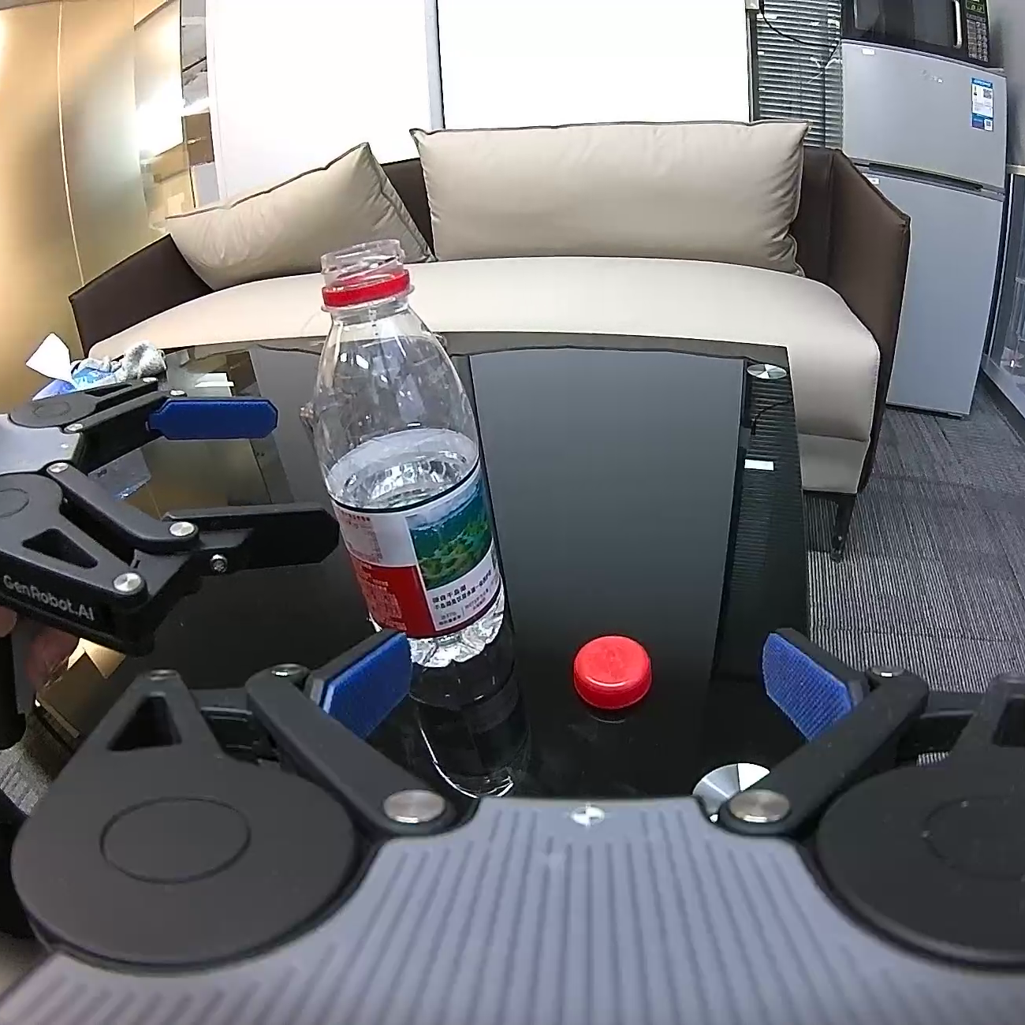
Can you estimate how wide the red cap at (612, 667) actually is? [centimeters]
3.3cm
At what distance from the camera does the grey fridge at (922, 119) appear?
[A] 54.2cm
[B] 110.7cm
B
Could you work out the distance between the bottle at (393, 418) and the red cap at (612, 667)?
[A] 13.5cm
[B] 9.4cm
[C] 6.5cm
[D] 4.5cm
A
